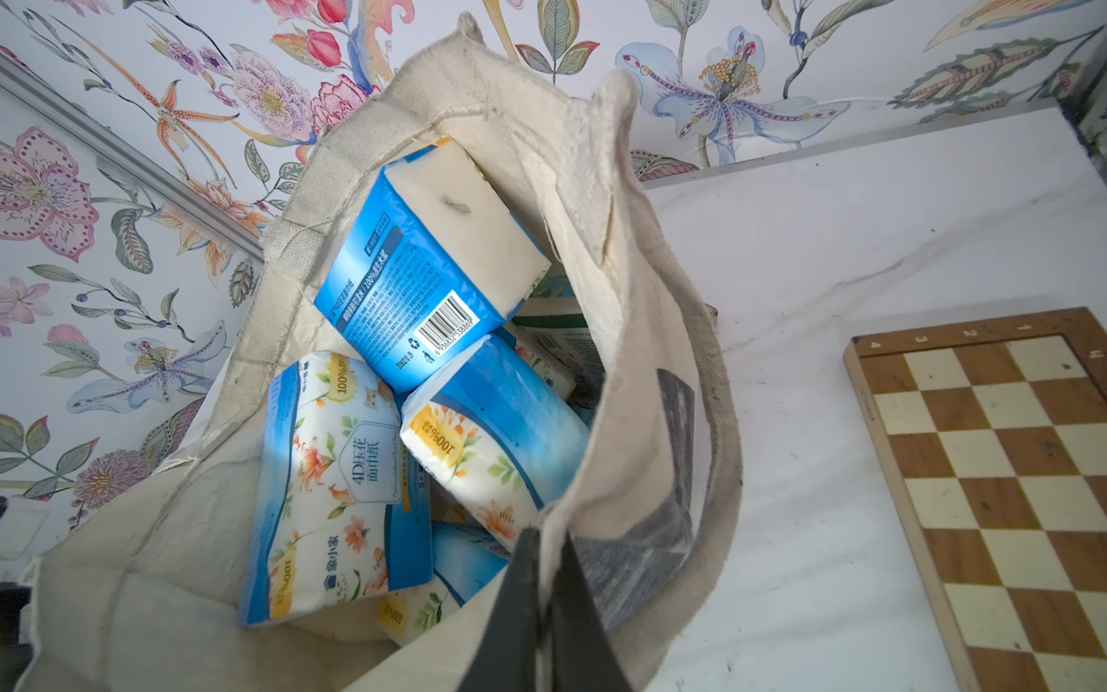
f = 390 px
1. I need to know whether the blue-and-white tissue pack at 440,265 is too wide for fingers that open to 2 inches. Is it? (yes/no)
yes
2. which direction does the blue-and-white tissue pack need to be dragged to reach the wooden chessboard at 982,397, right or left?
right
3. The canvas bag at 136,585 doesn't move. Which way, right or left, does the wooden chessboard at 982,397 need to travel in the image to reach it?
left
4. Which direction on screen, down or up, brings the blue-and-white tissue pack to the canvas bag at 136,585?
down
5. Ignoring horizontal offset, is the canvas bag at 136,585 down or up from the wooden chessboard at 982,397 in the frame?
down
